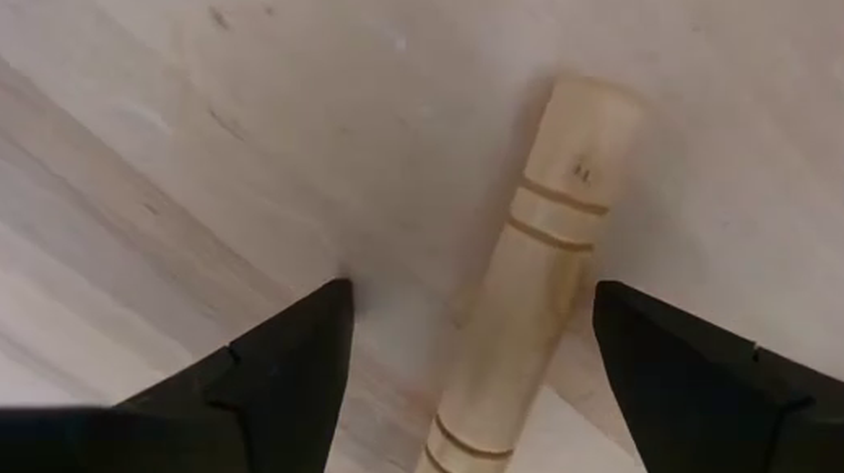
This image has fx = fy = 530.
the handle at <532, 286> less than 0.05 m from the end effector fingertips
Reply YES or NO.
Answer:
YES.
